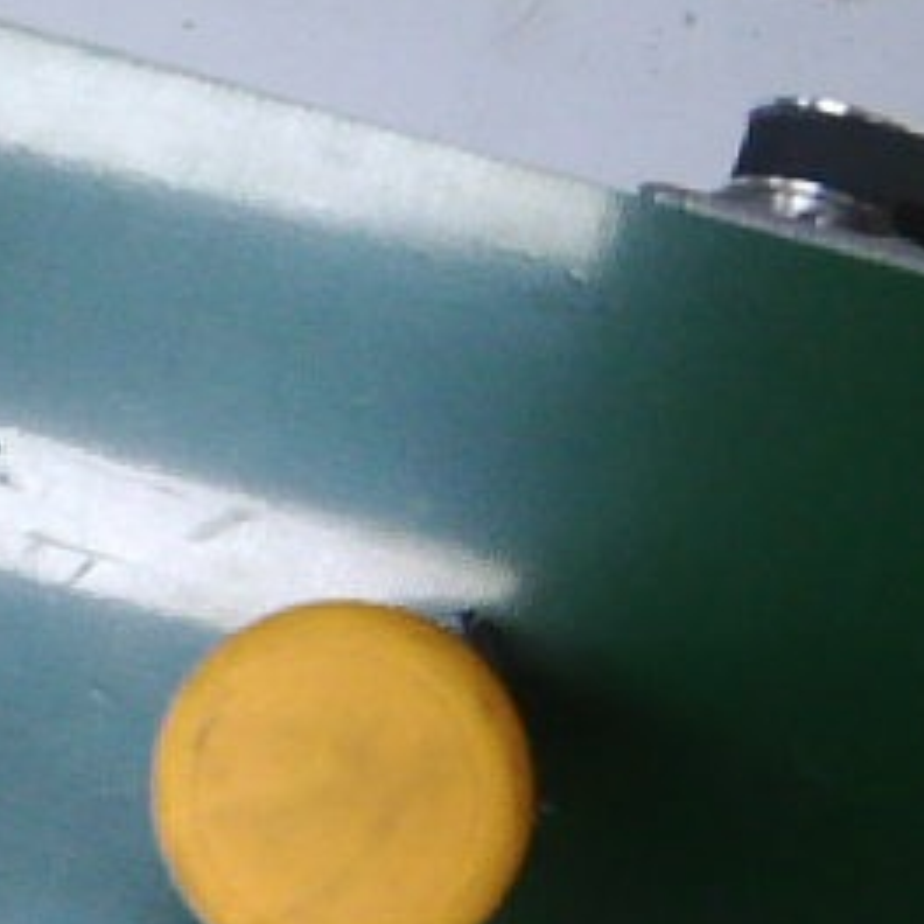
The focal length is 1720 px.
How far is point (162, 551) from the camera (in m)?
0.246
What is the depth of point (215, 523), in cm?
24.5
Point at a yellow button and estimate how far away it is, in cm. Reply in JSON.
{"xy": [344, 771], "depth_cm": 17.3}
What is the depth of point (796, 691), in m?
0.233
